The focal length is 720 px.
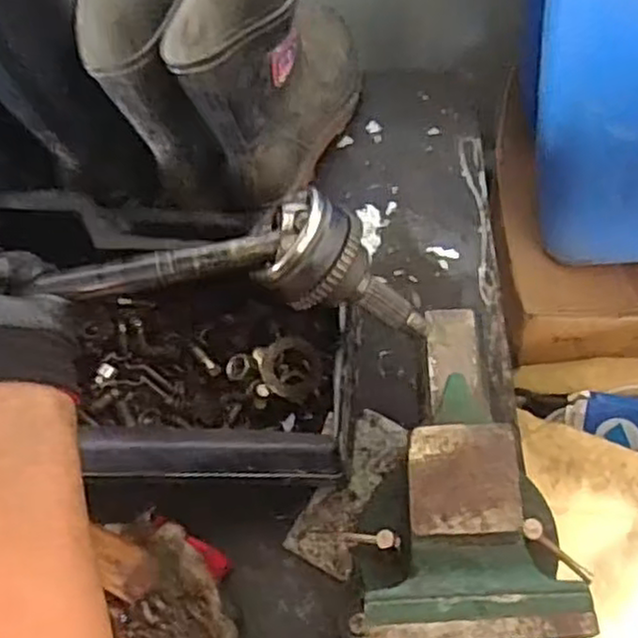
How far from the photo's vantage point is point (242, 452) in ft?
1.71

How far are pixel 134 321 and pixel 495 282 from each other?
1.098ft

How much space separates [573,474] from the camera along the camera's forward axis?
698mm

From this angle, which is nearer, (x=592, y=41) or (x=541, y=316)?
(x=592, y=41)

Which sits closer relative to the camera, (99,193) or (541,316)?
(99,193)

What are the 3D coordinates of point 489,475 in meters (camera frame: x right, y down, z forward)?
(0.115, 0.105, 0.463)

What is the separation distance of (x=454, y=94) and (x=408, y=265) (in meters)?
0.23

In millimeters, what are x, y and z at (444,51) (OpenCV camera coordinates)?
(188, -380, 1036)

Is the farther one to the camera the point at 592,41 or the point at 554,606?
the point at 592,41

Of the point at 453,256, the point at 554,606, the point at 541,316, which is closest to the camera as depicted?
the point at 554,606

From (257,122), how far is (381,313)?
0.23 metres

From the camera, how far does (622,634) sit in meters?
0.72

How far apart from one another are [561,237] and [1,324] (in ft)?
1.89

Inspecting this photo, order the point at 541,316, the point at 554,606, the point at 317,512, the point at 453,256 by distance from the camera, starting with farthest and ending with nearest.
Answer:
1. the point at 541,316
2. the point at 453,256
3. the point at 317,512
4. the point at 554,606

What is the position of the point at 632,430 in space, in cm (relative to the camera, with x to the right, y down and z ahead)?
(33.8, 12.0, 72.5)

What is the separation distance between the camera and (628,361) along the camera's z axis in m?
0.80

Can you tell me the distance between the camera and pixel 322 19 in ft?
2.43

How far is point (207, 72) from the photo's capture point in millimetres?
572

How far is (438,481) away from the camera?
466 millimetres

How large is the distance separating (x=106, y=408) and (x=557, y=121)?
49.6 cm

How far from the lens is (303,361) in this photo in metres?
0.63

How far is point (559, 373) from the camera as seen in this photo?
0.83 m

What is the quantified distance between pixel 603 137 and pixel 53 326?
0.51 meters
